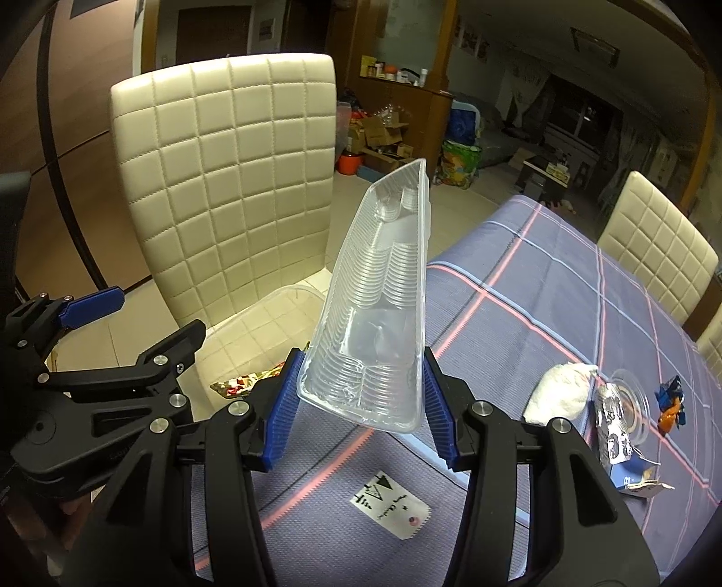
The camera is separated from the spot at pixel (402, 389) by 11.6 centimetres.
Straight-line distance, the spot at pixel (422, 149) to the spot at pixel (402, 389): 226.8 centimetres.
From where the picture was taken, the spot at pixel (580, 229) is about 247.7 centimetres away.
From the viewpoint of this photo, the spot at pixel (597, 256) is 37.7 centimetres away.
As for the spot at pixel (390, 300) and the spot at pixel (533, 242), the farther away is the spot at pixel (533, 242).
